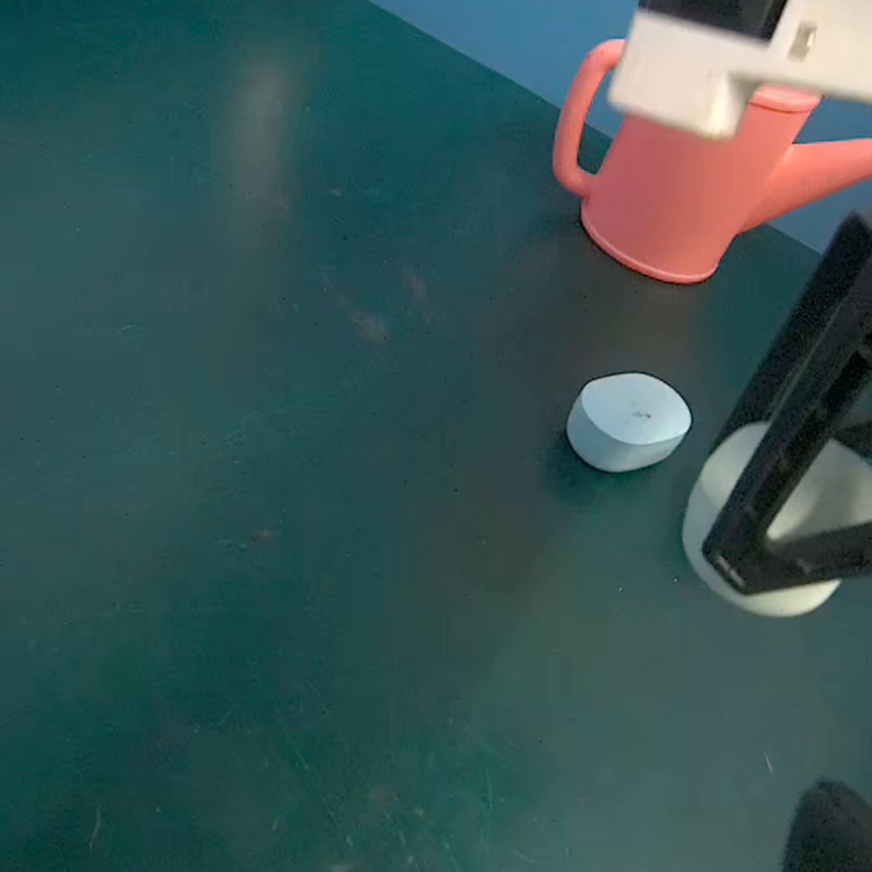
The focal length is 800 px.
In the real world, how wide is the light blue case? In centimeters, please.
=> 5.8 cm
